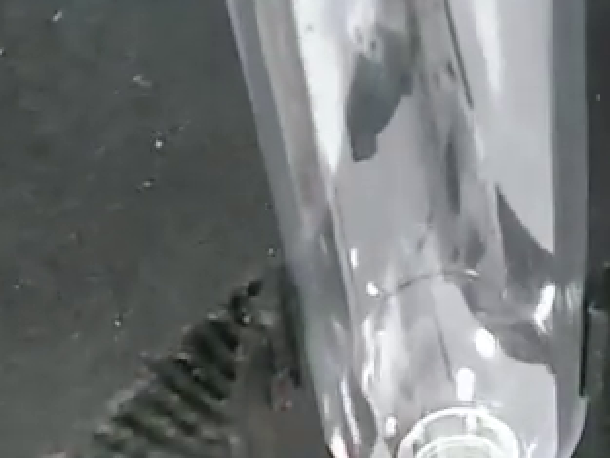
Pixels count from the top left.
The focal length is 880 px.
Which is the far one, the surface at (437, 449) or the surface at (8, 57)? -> the surface at (8, 57)
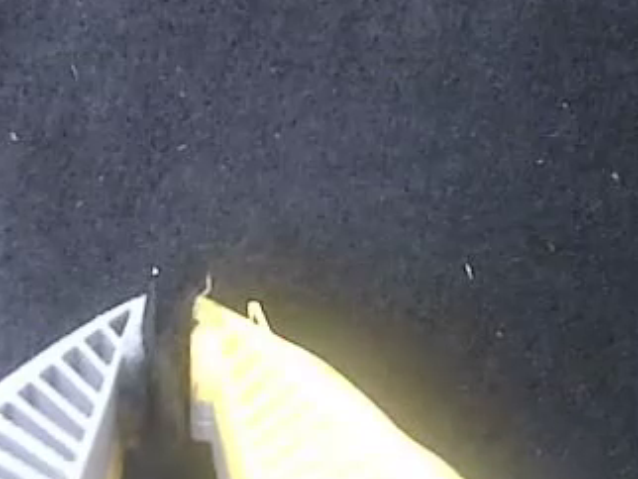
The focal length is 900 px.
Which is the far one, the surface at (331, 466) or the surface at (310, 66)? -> the surface at (310, 66)
